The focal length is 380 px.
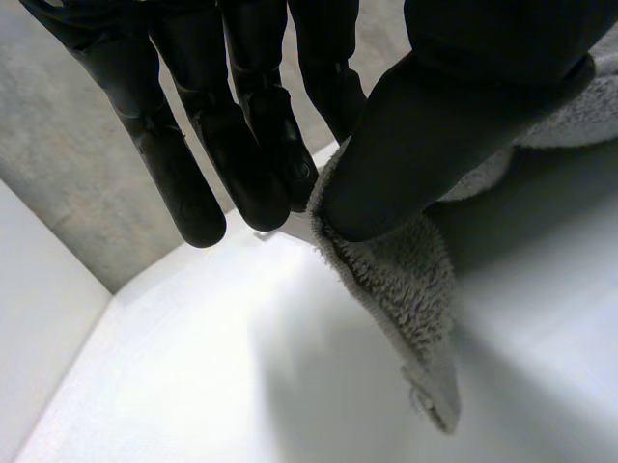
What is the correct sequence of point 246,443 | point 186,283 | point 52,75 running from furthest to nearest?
1. point 52,75
2. point 186,283
3. point 246,443

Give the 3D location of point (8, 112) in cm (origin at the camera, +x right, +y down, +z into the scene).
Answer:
(-42.9, -17.4, 53.4)

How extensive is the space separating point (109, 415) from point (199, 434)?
0.121 m

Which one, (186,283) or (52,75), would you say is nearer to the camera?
(186,283)

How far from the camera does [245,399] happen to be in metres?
0.215

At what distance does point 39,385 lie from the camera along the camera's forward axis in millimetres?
379

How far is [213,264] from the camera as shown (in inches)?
17.44

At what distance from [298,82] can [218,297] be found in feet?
1.332

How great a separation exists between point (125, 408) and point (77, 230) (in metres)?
0.412

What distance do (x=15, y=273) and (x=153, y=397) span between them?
1.003 feet

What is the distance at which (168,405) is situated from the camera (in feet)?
0.833

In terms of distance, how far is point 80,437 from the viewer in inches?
11.22

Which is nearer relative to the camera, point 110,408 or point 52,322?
point 110,408

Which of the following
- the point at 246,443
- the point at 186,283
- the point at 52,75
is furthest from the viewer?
the point at 52,75

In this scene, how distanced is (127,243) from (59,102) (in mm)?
229

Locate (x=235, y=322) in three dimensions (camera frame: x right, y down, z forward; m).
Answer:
(-0.059, 0.069, 0.298)

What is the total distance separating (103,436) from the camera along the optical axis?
10.50 inches

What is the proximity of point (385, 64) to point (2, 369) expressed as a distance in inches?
25.82

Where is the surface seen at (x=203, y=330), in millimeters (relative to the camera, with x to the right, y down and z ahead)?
(-89, 80, 317)

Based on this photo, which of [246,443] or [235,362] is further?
[235,362]

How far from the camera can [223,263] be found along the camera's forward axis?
426mm

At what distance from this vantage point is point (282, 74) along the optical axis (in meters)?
0.605

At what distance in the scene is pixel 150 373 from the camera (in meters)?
0.307
